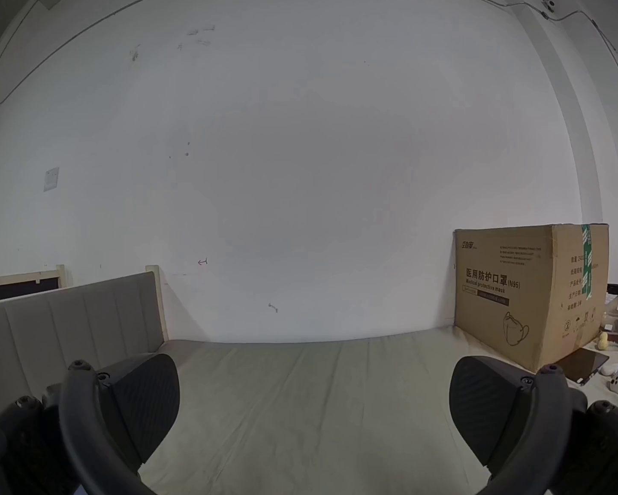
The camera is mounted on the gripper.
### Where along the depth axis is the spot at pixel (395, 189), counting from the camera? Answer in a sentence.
Measured from the camera, the spot at pixel (395, 189) is 1094 mm away.

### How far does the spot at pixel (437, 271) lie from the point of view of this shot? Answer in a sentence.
From the lens, the spot at pixel (437, 271) is about 1111 mm away.

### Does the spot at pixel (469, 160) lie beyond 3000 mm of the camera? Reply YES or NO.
NO

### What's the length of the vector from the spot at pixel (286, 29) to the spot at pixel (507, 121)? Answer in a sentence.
Measured in 3D, the distance from the spot at pixel (286, 29) to the spot at pixel (507, 121) is 1487 mm.

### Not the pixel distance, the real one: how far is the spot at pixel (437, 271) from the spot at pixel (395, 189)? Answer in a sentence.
The distance separating the spot at pixel (437, 271) and the spot at pixel (395, 189) is roughly 464 mm.

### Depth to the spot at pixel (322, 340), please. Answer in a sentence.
The distance between the lens and the spot at pixel (322, 340) is 1118 mm.

